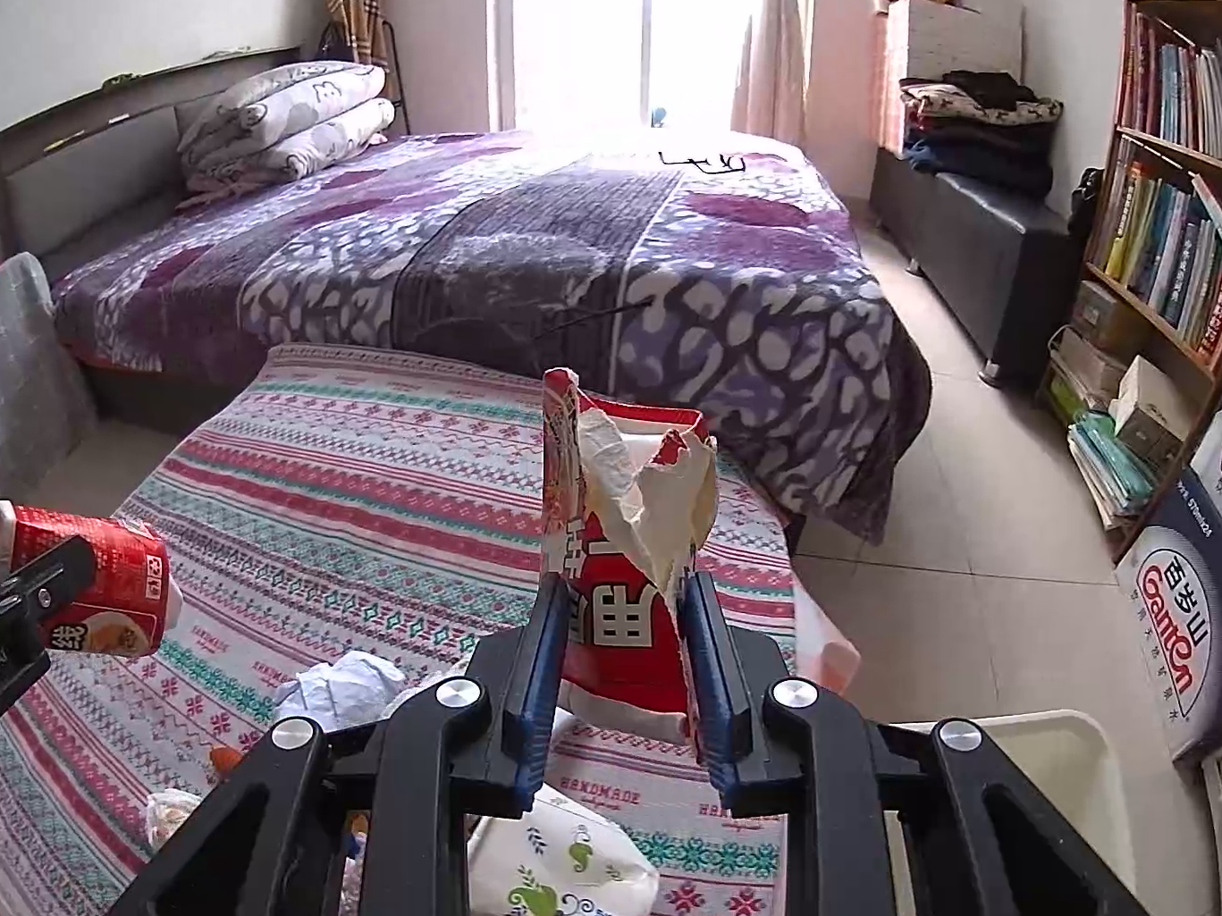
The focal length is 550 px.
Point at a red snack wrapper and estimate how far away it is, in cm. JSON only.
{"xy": [627, 490], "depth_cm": 11.6}
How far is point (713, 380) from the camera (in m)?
0.524
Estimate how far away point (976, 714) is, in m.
0.505
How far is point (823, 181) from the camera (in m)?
1.037
